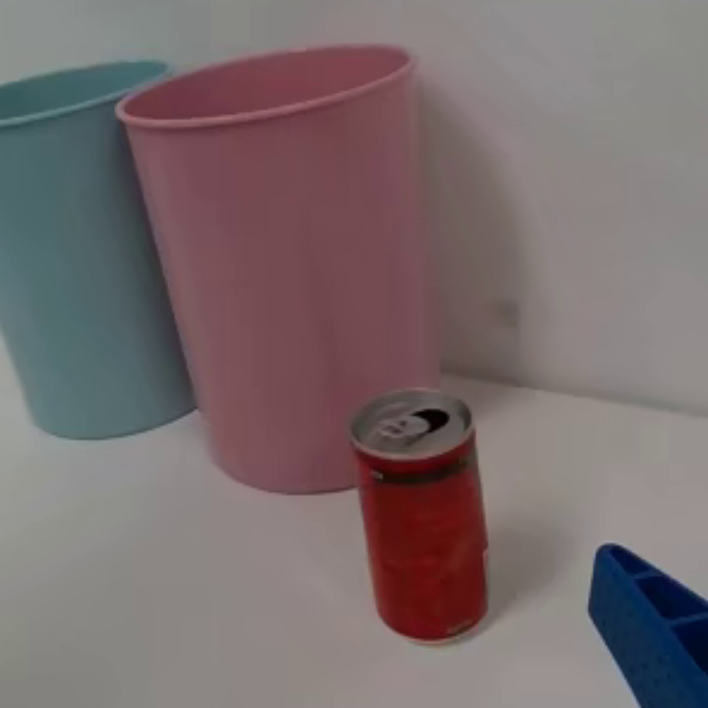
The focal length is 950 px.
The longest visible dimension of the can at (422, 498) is 4.3 inches.
